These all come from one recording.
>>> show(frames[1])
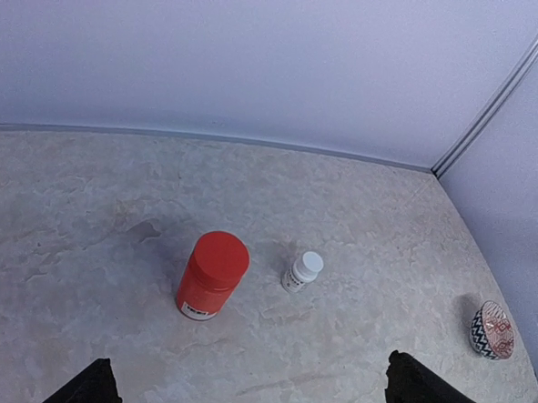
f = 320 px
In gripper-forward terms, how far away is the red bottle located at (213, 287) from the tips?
~0.162 metres

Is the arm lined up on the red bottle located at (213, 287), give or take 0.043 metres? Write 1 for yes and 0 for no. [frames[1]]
0

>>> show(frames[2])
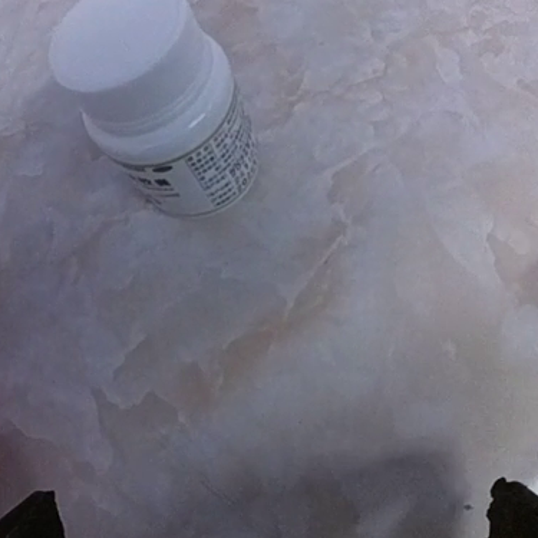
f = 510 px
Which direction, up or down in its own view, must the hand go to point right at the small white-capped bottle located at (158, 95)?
up

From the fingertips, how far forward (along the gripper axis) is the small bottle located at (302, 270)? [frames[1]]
~0.250 metres

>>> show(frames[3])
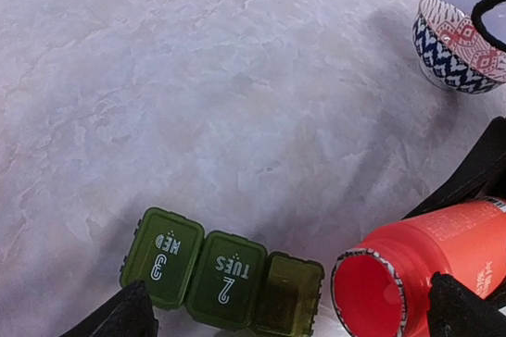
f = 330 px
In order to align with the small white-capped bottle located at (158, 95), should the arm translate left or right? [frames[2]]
left

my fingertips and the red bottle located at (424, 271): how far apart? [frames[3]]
~0.046 metres

